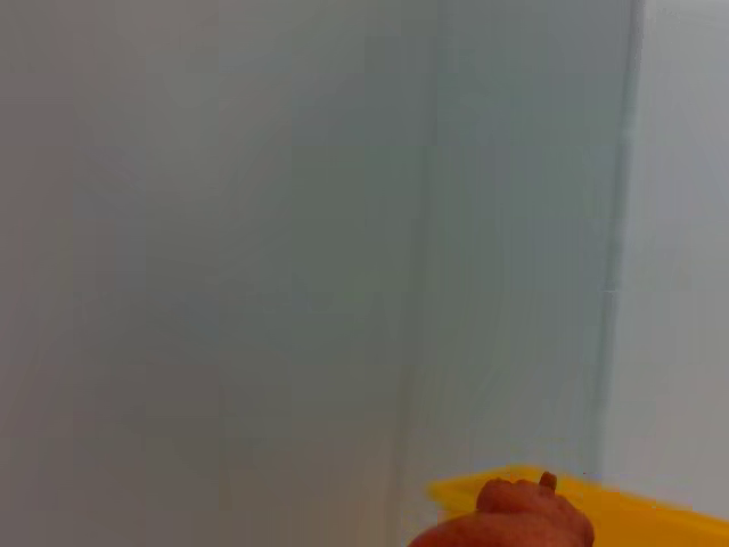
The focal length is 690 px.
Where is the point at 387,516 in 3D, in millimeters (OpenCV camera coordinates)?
(26, 205, 595)

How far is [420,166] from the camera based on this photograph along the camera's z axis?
0.596 metres

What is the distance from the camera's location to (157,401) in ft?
1.396

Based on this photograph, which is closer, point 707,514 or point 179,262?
point 179,262

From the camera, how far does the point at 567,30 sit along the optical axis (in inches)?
30.45

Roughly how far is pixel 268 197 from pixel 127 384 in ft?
0.503

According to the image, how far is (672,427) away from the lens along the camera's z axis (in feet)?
2.711

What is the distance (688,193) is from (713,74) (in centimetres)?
14.4

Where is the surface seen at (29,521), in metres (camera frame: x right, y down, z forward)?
(-0.176, 0.132, 0.377)

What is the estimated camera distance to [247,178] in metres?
0.461

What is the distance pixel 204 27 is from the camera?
16.92 inches

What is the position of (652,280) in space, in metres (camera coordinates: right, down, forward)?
(0.359, 0.005, 0.852)

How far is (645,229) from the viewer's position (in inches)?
33.91

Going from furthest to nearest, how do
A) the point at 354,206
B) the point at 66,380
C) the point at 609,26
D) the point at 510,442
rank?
1. the point at 609,26
2. the point at 510,442
3. the point at 354,206
4. the point at 66,380

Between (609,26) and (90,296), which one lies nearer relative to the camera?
(90,296)

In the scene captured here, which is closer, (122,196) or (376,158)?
(122,196)

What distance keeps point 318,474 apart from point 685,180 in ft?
1.931

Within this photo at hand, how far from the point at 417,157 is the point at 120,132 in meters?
0.271

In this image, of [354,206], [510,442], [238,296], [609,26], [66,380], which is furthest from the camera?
[609,26]

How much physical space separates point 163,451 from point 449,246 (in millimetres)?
317

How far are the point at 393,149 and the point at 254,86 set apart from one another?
14.6 cm

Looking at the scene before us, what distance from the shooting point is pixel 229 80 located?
447 mm

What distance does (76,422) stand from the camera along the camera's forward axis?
391 millimetres
